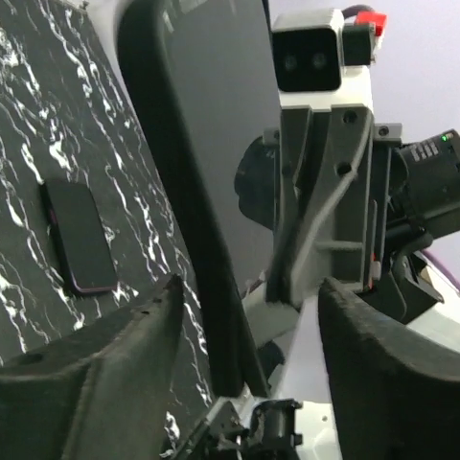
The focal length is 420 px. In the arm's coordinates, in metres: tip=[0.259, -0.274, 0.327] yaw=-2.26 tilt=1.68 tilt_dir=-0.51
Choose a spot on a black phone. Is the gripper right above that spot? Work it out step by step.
Black phone: pixel (78, 232)
Spot straight below the gripper: (247, 283)
Error right in the image ≈ 0.067 m (measured in the arm's xy plane; from this camera angle, the point appears left of the landing spot)
Error up in the image ≈ 0.293 m
Image right, in the arm's axes = (cos(yaw), sin(yaw)) = (cos(-2.26), sin(-2.26)) = (-0.636, -0.772)
Image up, in the arm's axes = (-sin(yaw), cos(yaw)) = (0.772, -0.636)
Move = error right × image right + error up × image up = 0.067 × (-0.636, -0.772) + 0.293 × (0.772, -0.636) = (0.184, -0.238) m
Target = tip + move = (0.259, -0.274) + (0.184, -0.238) = (0.443, -0.512) m
Distance to move = √(0.184² + (-0.238)²) = 0.301 m
Lined up (within 0.02 m)? 0.301 ≥ 0.02, so no
